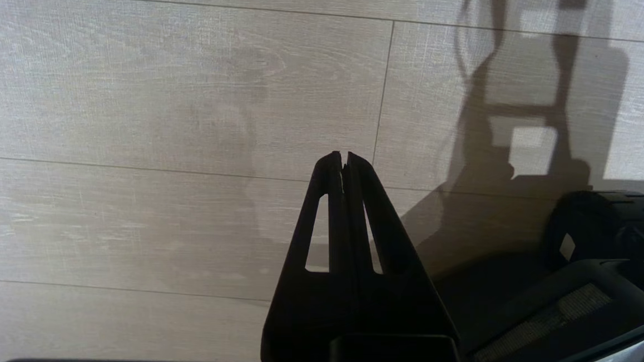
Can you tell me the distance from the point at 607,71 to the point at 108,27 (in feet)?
1.837

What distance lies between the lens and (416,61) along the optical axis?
1.337 ft

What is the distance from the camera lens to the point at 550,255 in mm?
472

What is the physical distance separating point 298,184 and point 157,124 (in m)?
0.188

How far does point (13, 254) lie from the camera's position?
50.9 centimetres

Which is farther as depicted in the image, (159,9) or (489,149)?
(489,149)

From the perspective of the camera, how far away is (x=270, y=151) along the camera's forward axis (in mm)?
447

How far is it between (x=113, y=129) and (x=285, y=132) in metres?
0.213

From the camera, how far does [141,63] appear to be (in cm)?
40.4

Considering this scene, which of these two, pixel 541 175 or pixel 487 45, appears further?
pixel 541 175

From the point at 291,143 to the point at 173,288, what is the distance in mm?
290

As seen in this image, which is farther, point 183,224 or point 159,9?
point 183,224

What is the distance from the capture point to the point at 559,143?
1.465 ft

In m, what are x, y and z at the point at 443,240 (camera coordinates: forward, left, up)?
(0.500, -0.166, -0.081)

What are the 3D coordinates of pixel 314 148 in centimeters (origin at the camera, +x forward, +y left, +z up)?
(44.6, 0.9, 4.1)

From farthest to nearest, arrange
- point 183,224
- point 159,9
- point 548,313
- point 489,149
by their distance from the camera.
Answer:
point 183,224, point 489,149, point 159,9, point 548,313

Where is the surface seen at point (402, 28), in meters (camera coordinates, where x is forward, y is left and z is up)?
(0.394, -0.088, 0.166)

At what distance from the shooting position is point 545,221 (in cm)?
48.9

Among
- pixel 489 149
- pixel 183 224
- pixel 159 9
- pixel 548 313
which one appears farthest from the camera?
pixel 183 224

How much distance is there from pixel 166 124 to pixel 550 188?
491 mm

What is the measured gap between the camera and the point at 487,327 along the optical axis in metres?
0.329

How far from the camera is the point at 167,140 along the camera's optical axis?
44.1 centimetres

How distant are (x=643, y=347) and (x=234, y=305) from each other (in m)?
0.462
